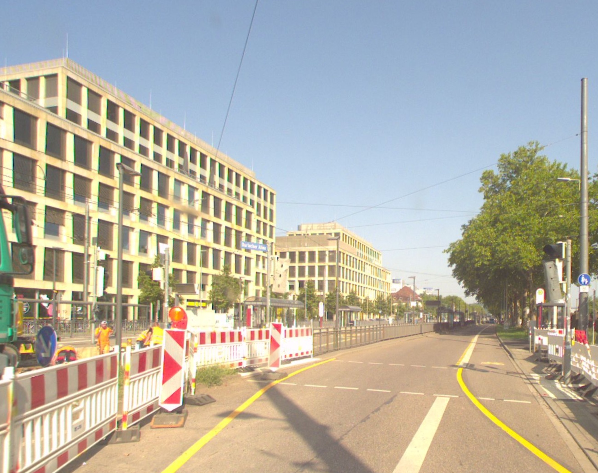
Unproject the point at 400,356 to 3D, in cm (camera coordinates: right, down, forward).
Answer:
(427, 495, 1782)

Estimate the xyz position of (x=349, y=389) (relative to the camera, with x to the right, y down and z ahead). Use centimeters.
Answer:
(113, 332, 945)

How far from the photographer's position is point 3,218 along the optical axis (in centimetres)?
555

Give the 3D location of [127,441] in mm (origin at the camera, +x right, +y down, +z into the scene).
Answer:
(-2117, 2548, 5729)

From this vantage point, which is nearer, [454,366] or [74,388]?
[74,388]

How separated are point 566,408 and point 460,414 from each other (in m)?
2.26

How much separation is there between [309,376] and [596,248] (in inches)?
1587

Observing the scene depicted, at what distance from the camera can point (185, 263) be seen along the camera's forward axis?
61180 millimetres

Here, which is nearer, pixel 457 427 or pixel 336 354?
pixel 457 427

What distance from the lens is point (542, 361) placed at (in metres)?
15.1

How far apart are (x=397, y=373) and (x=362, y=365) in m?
2.43

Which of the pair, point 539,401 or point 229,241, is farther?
point 229,241

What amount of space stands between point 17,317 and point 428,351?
19183mm

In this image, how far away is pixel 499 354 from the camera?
67.4 feet

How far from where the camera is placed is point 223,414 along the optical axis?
6880mm

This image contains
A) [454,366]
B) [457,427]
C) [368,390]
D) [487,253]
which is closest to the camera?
[457,427]

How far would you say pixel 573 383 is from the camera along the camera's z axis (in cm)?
996

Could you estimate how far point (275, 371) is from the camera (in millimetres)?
10229

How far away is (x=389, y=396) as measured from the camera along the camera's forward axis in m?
8.45

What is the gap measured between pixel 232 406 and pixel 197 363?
0.99 m

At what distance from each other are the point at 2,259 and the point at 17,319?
0.65 metres

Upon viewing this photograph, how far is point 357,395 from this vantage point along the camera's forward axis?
8605 mm

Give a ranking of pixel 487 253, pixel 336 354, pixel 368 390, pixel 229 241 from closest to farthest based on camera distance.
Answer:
1. pixel 368 390
2. pixel 336 354
3. pixel 487 253
4. pixel 229 241
